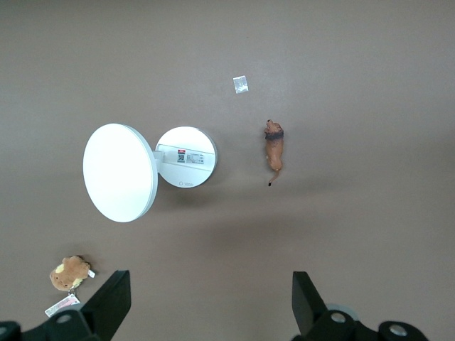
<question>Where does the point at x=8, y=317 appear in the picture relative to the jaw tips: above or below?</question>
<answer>below</answer>
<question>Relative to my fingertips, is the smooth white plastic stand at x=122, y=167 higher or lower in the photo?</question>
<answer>higher</answer>
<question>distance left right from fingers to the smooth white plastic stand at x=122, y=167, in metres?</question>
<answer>0.114 m to the left</answer>
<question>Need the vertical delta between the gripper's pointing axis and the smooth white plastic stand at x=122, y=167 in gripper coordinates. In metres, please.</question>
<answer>0.056 m up</answer>
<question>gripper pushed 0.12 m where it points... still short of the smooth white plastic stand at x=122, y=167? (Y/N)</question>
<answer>Y</answer>
